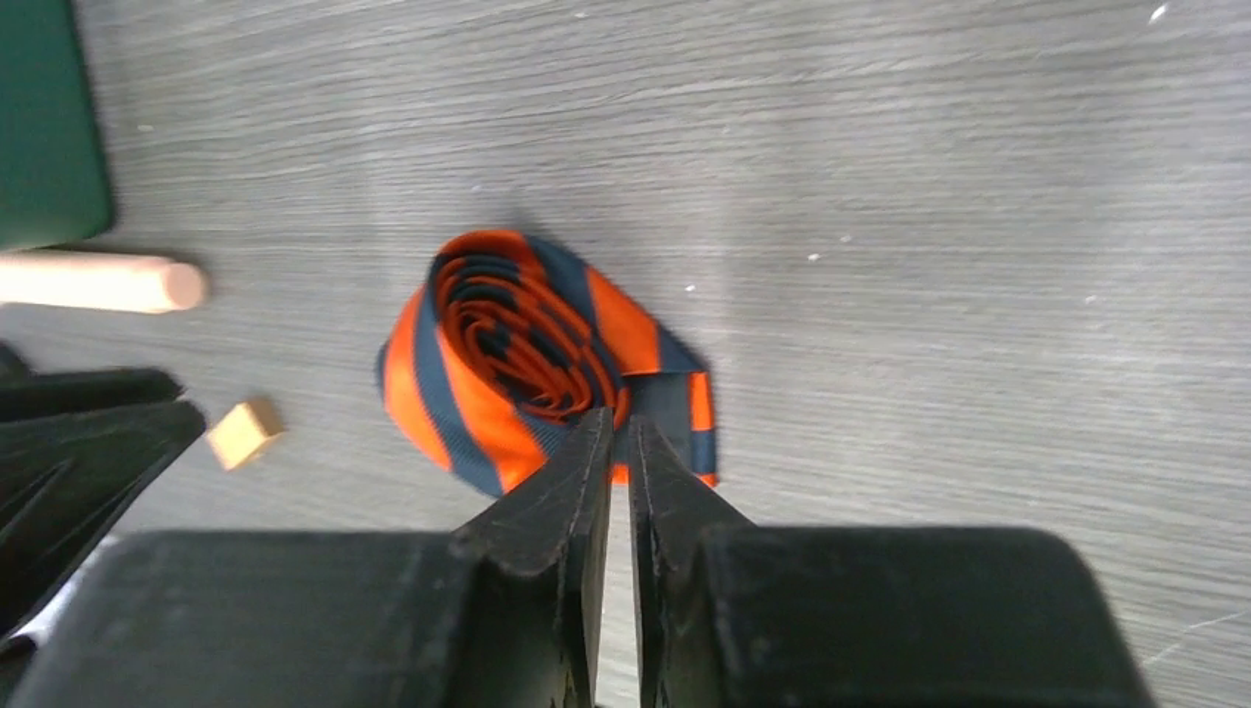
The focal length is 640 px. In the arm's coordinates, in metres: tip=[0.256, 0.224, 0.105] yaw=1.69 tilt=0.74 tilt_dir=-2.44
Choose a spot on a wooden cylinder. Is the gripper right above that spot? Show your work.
Wooden cylinder: at (102, 280)
Spot straight below the gripper: (736, 338)
Offset right in the picture ~ -0.348 m
Offset up in the picture ~ -0.002 m
Picture right, in the arm's axes = (cos(yaw), sin(yaw)) = (cos(1.69), sin(1.69)) = (-0.119, 0.993)
Picture up, in the arm's axes = (-sin(yaw), cos(yaw)) = (-0.993, -0.119)
Move = offset right * picture right + offset up * picture up = -0.348 * (-0.119, 0.993) + (-0.002) * (-0.993, -0.119) = (0.043, -0.345) m
Target = tip + move = (0.256, 0.224) + (0.043, -0.345) = (0.299, -0.121) m
Length of the move = sqrt(0.043**2 + (-0.345)**2) = 0.348 m
Lined up (within 0.02 m)? 0.348 >= 0.02, so no
